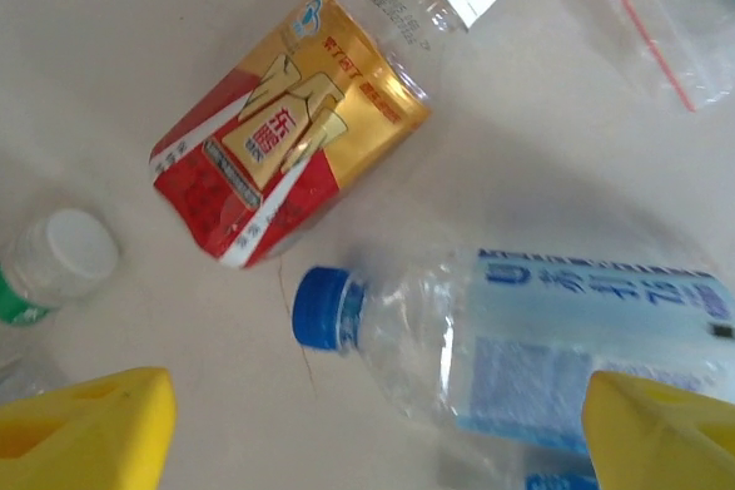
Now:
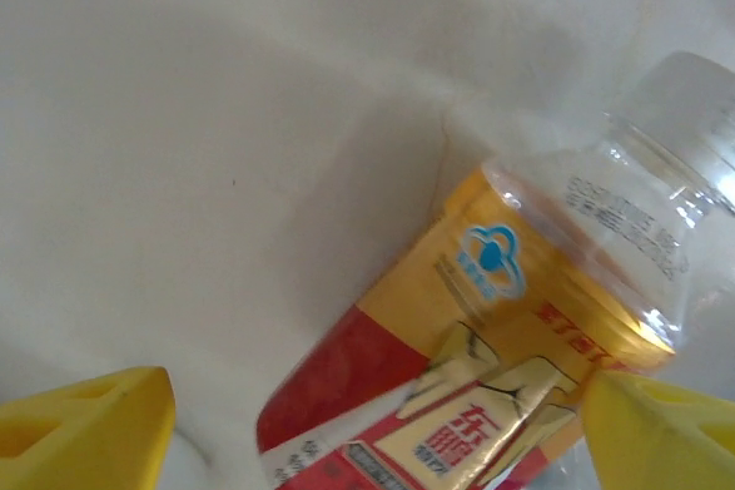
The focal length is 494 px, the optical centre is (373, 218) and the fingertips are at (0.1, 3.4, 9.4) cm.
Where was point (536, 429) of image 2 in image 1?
[318, 127]
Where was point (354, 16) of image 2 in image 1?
out of view
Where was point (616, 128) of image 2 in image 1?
out of view
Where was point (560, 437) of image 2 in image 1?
[338, 149]
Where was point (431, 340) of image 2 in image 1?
[264, 67]
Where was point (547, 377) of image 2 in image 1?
[325, 87]
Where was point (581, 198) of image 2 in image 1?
out of view
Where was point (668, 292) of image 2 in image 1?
[405, 49]
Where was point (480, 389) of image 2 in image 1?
[287, 96]
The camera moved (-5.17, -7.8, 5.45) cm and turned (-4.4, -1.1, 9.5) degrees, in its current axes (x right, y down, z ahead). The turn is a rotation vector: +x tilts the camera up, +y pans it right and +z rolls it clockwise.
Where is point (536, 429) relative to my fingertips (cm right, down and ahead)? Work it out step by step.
Match in image 1: (318, 127)
Lens distortion: small
Corrected for the turn = (318, 127) rotated by (4.4, 1.1, -9.5) degrees = (309, 97)
Parallax in y = 97 − 429 = -332 px
Pixels from centre = 97 − 218 = -121 px
Depth = (focal length × move down − pixels from centre × move ahead) / parallax = (494 × (-7.8) − (-121) × 5.45) / (-332) = (-3853.2 − (-659.45)) / (-332) = -3193.75 / (-332) = 9.6 cm
Right of the camera = (x − centre x) × depth / focal length = (536 − 373) × 9.6 / 494 = 3.2 cm
Down from the camera = (y − centre y) × depth / focal length = (429 − 218) × 9.6 / 494 = 4.1 cm
Offset = (right, down, depth) − fingertips = (3.2, 4.1, 9.6) − (0.1, 3.4, 9.4) = (3.1, 0.7, 0.2) cm
Would closing now pinch that exact spot? maybe
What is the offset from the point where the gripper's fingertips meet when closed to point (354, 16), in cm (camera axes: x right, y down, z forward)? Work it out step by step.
Match in image 1: out of view, so can't triangulate
Estimated depth ≈ 13.7 cm
Right of the camera = (x − centre x) × depth / focal length = (354 − 373) × 13.7 / 494 = -0.5 cm
Down from the camera = (y − centre y) × depth / focal length = (16 − 218) × 13.7 / 494 = -5.6 cm
Offset = (right, down, depth) − fingertips = (-0.5, -5.6, 13.7) − (0.1, 3.4, 9.4) = (-0.6, -9.0, 4.3) cm
Would closing now pinch that exact spot? no
